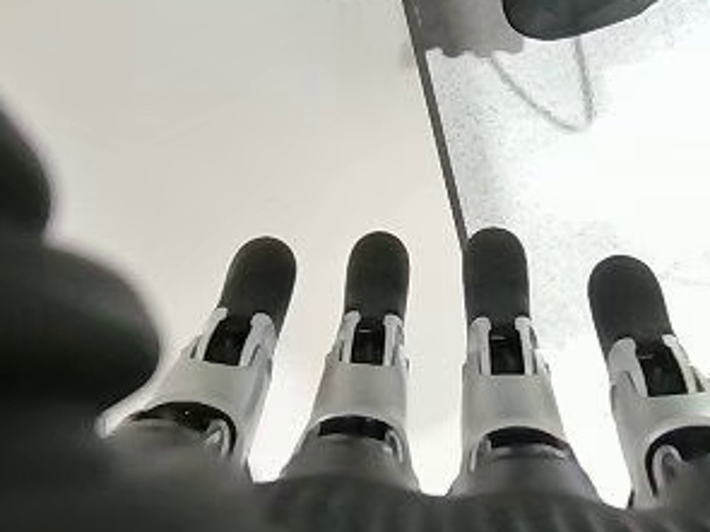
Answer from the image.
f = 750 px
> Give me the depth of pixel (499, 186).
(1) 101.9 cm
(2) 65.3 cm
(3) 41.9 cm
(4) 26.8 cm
(2) 65.3 cm
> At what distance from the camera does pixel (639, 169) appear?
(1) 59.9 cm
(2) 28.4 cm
(1) 59.9 cm
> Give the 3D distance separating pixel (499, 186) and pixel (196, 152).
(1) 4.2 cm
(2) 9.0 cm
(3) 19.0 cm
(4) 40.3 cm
(4) 40.3 cm
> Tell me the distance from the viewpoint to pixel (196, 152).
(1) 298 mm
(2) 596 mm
(1) 298 mm
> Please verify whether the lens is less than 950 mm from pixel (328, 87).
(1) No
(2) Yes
(2) Yes
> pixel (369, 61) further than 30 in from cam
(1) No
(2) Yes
(1) No
